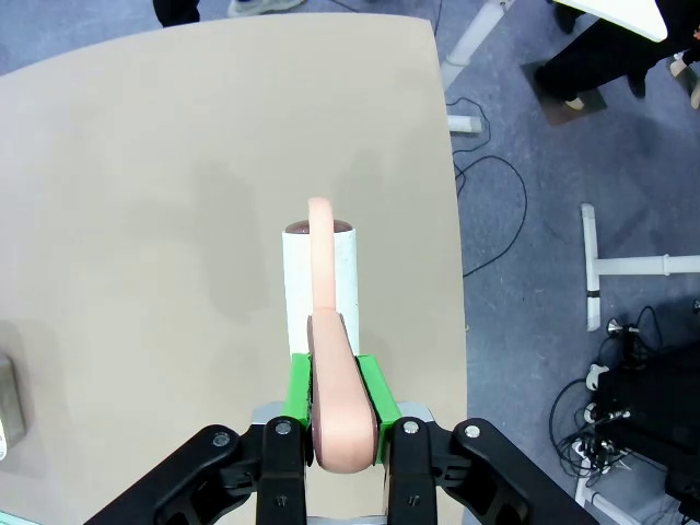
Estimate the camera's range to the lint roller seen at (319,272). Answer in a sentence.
Along the camera's viewing axis, the lint roller seen at (319,272) is 0.18 m out.
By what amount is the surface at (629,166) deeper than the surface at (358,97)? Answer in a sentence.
Measured from the camera, the surface at (629,166) sits behind the surface at (358,97) by 1.06 m.
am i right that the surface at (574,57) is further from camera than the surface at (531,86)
nope
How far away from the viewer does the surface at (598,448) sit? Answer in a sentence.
The surface at (598,448) sits 1.29 m from the camera.
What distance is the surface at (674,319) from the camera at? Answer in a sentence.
The z-distance from the camera to the surface at (674,319) is 1.47 m.
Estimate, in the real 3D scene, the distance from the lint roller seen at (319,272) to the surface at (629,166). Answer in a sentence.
The distance from the lint roller seen at (319,272) to the surface at (629,166) is 1.85 m.
